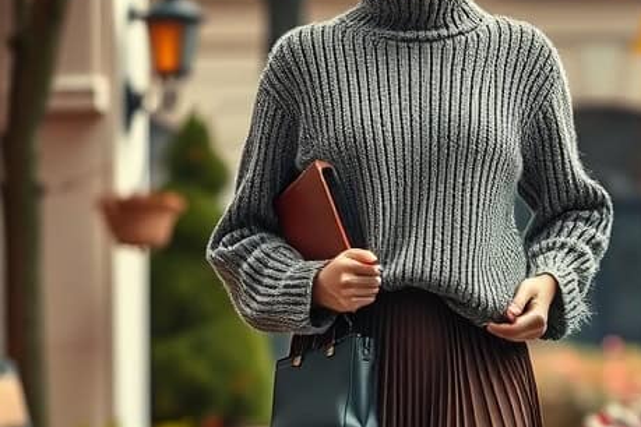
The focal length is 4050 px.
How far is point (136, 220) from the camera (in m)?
16.629
